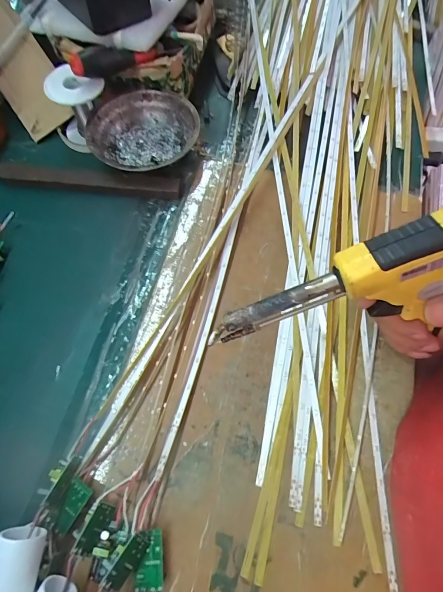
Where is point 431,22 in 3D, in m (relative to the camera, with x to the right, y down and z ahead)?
(0.295, -0.383, 0.485)

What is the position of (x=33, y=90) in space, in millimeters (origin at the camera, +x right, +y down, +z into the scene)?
(-234, -254, 428)

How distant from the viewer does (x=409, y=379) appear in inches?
12.44

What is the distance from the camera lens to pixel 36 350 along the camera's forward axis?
1.118 feet

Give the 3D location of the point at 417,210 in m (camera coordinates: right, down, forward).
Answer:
(0.220, -0.096, 0.387)

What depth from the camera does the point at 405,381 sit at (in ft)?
1.033

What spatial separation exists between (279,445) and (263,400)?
0.040 m

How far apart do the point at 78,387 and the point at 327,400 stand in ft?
0.750

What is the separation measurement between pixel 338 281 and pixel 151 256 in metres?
0.212

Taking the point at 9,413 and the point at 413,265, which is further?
the point at 9,413

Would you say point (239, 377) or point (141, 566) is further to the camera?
point (239, 377)

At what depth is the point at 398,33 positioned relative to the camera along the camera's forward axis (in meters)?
0.469

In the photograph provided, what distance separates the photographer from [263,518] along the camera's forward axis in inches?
10.85

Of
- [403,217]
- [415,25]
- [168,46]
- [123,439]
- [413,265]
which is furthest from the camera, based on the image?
[415,25]

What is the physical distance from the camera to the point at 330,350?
1.048 feet

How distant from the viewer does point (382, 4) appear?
51.3 cm

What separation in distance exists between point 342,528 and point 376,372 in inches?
5.14

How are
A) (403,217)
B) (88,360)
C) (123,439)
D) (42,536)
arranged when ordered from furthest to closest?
(403,217)
(88,360)
(123,439)
(42,536)

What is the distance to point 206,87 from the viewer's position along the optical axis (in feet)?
1.520

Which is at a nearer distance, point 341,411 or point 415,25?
point 341,411

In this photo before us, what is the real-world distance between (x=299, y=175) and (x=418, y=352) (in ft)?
0.732

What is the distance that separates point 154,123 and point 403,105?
30.9 cm

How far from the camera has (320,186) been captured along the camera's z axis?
15.08 inches
